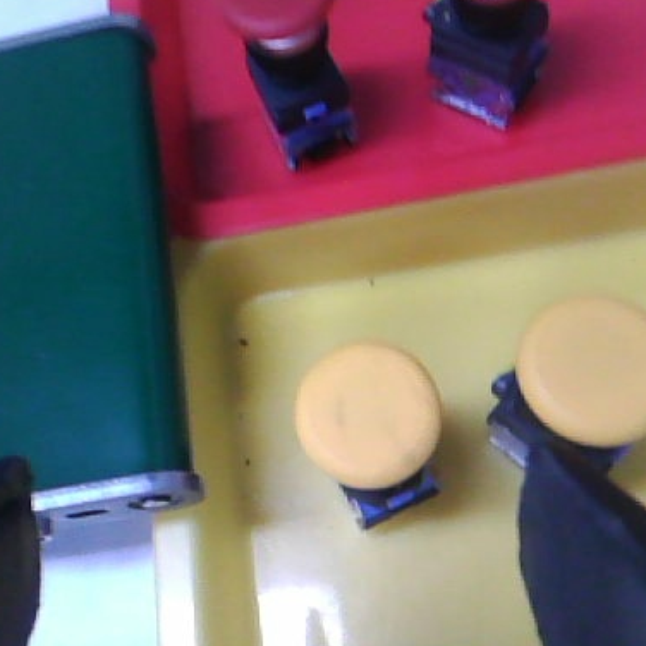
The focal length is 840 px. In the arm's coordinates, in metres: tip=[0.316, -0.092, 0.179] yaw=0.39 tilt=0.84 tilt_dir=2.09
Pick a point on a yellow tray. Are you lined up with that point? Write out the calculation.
Yellow tray: at (280, 595)
Going straight down, the gripper lands at: (370, 626)
Offset right in the image ≈ -0.028 m
Offset up in the image ≈ 0.009 m
Image right, in the arm's axes = (cos(yaw), sin(yaw)) = (cos(0.39), sin(0.39)) = (0.925, 0.380)
Image up, in the arm's axes = (-sin(yaw), cos(yaw)) = (-0.380, 0.925)
Move = offset right · image right + offset up · image up = -0.028 · (0.925, 0.380) + 0.009 · (-0.380, 0.925) = (-0.029, -0.002) m
Target = tip + move = (0.316, -0.092) + (-0.029, -0.002) = (0.287, -0.094) m
Length of the move = √((-0.029)² + (-0.002)²) = 0.029 m
Lined up (within 0.02 m)? 0.029 ≥ 0.02, so no
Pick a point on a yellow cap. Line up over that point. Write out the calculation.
Yellow cap: at (368, 411)
Going straight down, the gripper lands at: (370, 626)
Offset right in the image ≈ 0.007 m
Offset up in the image ≈ 0.044 m
Image right, in the arm's axes = (cos(yaw), sin(yaw)) = (cos(0.39), sin(0.39)) = (0.925, 0.380)
Image up, in the arm's axes = (-sin(yaw), cos(yaw)) = (-0.380, 0.925)
Move = offset right · image right + offset up · image up = 0.007 · (0.925, 0.380) + 0.044 · (-0.380, 0.925) = (-0.010, 0.043) m
Target = tip + move = (0.316, -0.092) + (-0.010, 0.043) = (0.306, -0.049) m
Length of the move = √((-0.010)² + 0.043²) = 0.044 m
Lined up to begin with (within 0.02 m)? 0.044 ≥ 0.02, so no
